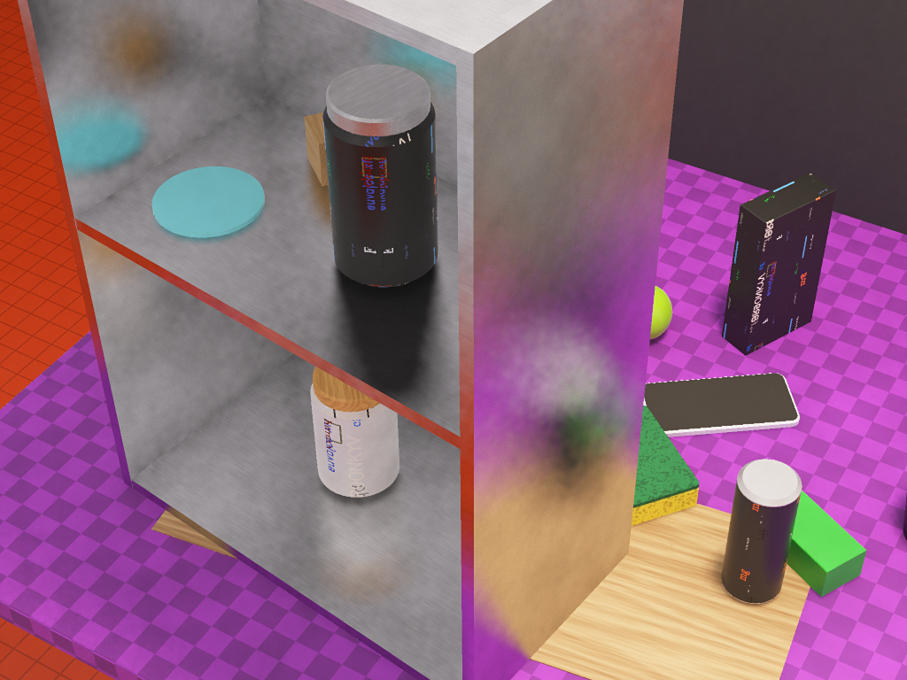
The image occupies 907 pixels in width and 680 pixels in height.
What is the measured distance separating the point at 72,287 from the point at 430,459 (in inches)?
73.00

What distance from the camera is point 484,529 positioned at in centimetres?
114.3

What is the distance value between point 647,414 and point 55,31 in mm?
658

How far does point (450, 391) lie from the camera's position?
3.642 ft

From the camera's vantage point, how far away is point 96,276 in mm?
1314

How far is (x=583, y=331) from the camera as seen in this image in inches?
44.65

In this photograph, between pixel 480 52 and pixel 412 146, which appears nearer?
pixel 480 52

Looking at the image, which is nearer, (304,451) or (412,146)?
(412,146)

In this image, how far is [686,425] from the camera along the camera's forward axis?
1.52 metres

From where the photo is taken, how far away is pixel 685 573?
1396 mm

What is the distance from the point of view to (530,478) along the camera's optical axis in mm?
1170

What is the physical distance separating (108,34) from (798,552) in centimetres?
72.7

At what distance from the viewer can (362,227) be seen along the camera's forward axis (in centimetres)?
115.3

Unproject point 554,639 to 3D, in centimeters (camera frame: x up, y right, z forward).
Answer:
(-25.6, 8.7, 134.4)

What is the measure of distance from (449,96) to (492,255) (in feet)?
0.97

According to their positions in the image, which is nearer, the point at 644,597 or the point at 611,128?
the point at 611,128

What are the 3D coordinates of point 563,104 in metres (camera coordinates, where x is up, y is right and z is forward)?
(0.145, 0.068, 0.969)
